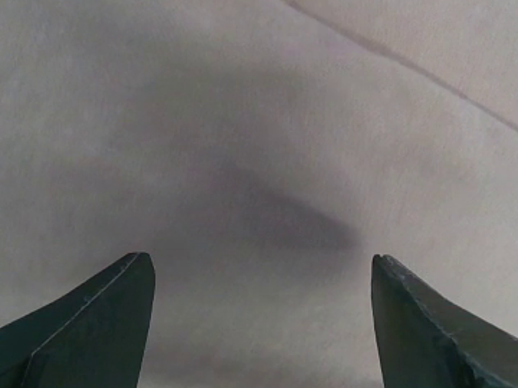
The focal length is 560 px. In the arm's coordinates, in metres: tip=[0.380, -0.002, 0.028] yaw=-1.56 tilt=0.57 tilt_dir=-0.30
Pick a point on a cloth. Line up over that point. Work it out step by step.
Cloth: pixel (261, 56)
Where the gripper would land: (251, 239)
Offset right in the image ≈ 0.004 m
Offset up in the image ≈ 0.052 m
Image right, in the arm's axes = (cos(yaw), sin(yaw)) = (cos(-1.56), sin(-1.56)) = (0.011, -1.000)
Image up, in the arm's axes = (-sin(yaw), cos(yaw)) = (1.000, 0.011)
Move = offset right × image right + offset up × image up = 0.004 × (0.011, -1.000) + 0.052 × (1.000, 0.011) = (0.052, -0.003) m
Target = tip + move = (0.380, -0.002) + (0.052, -0.003) = (0.432, -0.005) m
Distance to move = √(0.052² + (-0.003)²) = 0.052 m
Lined up before moving (within 0.02 m)? 0.052 ≥ 0.02, so no
